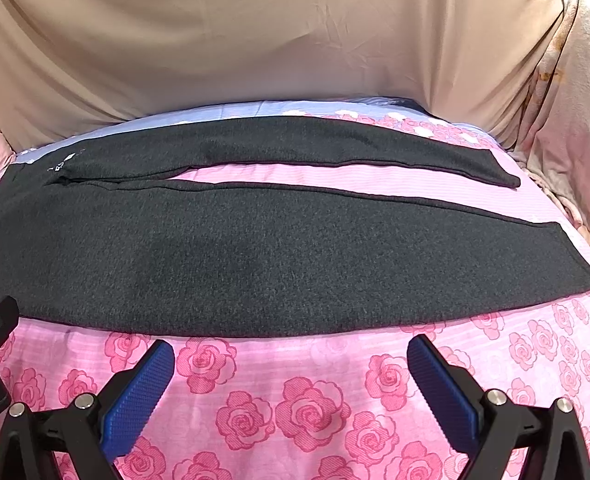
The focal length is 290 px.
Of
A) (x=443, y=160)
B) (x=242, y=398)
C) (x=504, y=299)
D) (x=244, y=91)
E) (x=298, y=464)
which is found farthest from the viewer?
(x=244, y=91)

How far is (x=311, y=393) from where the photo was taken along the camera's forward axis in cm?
13.7

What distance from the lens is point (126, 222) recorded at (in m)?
0.234

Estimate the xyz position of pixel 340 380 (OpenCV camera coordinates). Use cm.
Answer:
(2.6, 7.8, 14.3)

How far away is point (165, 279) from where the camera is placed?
18.8cm

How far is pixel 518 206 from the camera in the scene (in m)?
0.299

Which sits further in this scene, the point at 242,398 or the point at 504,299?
the point at 504,299

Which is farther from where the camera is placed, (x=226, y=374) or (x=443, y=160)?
(x=443, y=160)

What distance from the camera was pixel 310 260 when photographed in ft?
0.681

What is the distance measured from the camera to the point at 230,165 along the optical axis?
0.330 meters

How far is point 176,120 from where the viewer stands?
46.3 cm

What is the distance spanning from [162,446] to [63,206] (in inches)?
11.15

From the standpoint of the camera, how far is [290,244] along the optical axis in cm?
21.8

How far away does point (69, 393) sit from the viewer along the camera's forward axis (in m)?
0.116

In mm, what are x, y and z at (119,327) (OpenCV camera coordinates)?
(-114, 55, 153)

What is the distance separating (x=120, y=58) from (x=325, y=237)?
1.581 ft

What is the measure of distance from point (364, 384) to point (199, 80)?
51.7cm

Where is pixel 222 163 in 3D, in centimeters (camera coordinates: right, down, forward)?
(-8.7, -9.3, 32.5)

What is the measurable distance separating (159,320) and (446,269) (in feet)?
0.701

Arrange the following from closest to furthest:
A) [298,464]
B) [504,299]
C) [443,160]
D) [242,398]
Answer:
1. [298,464]
2. [242,398]
3. [504,299]
4. [443,160]

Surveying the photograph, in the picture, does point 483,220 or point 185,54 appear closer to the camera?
point 483,220

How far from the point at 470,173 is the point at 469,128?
0.833ft

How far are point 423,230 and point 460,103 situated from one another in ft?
1.425
